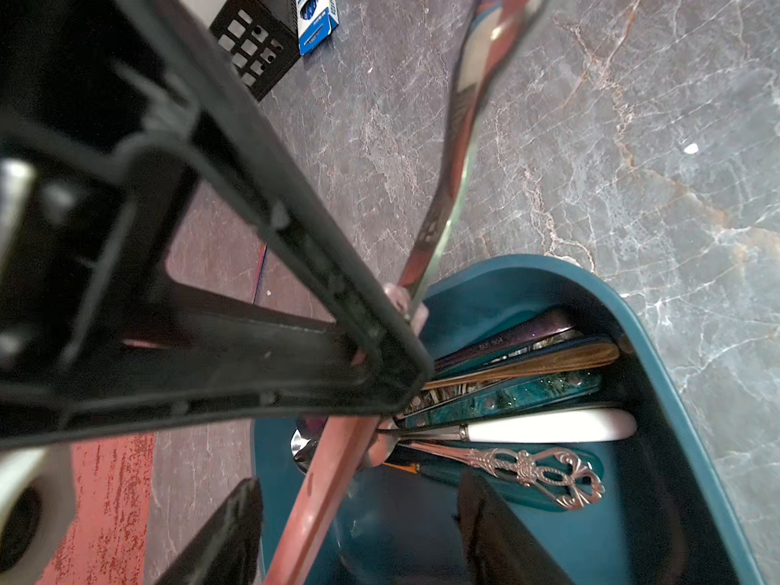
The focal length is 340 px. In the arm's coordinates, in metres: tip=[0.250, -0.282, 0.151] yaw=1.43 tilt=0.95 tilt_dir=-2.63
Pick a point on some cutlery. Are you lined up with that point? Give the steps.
Cutlery: at (547, 425)
Going straight down, the gripper lands at: (361, 493)
Offset right in the picture ≈ 0.021 m
Offset up in the picture ≈ 0.009 m
Picture right, in the arm's axes = (cos(yaw), sin(yaw)) = (cos(1.43), sin(1.43)) = (0.140, 0.990)
Picture up, in the arm's axes = (-sin(yaw), cos(yaw)) = (-0.990, 0.140)
Move = offset right × picture right + offset up × picture up = 0.021 × (0.140, 0.990) + 0.009 × (-0.990, 0.140) = (-0.006, 0.022) m
Target = tip + move = (0.250, -0.282) + (-0.006, 0.022) = (0.244, -0.260) m
Length of the move = √((-0.006)² + 0.022²) = 0.023 m
Lined up (within 0.02 m)? 0.023 ≥ 0.02, so no
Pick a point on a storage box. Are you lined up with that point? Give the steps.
Storage box: at (499, 293)
Going straight down, the gripper lands at: (361, 493)
Offset right in the picture ≈ 0.010 m
Offset up in the picture ≈ 0.073 m
Picture right, in the arm's axes = (cos(yaw), sin(yaw)) = (cos(1.43), sin(1.43)) = (0.140, 0.990)
Picture up, in the arm's axes = (-sin(yaw), cos(yaw)) = (-0.990, 0.140)
Move = offset right × picture right + offset up × picture up = 0.010 × (0.140, 0.990) + 0.073 × (-0.990, 0.140) = (-0.071, 0.020) m
Target = tip + move = (0.250, -0.282) + (-0.071, 0.020) = (0.179, -0.262) m
Length of the move = √((-0.071)² + 0.020²) = 0.074 m
Lined up (within 0.02 m)? 0.074 ≥ 0.02, so no
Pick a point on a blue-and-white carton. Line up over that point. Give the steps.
Blue-and-white carton: at (319, 23)
Going straight down, the gripper lands at: (361, 493)
Offset right in the picture ≈ -0.152 m
Offset up in the picture ≈ 0.381 m
Picture right, in the arm's axes = (cos(yaw), sin(yaw)) = (cos(1.43), sin(1.43)) = (0.140, 0.990)
Picture up, in the arm's axes = (-sin(yaw), cos(yaw)) = (-0.990, 0.140)
Move = offset right × picture right + offset up × picture up = -0.152 × (0.140, 0.990) + 0.381 × (-0.990, 0.140) = (-0.398, -0.097) m
Target = tip + move = (0.250, -0.282) + (-0.398, -0.097) = (-0.148, -0.379) m
Length of the move = √((-0.398)² + (-0.097)²) = 0.410 m
Already lined up (within 0.02 m)? 0.410 ≥ 0.02, so no
